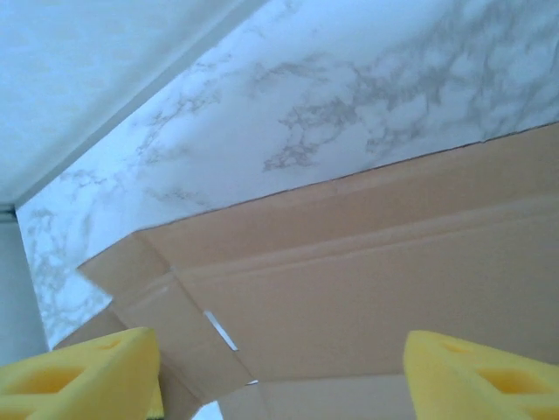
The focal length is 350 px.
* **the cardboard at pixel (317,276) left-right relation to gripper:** right
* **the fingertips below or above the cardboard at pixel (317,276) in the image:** below
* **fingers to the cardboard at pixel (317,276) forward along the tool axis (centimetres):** 11.9
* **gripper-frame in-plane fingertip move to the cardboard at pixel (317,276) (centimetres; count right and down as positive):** (2.3, 6.1)
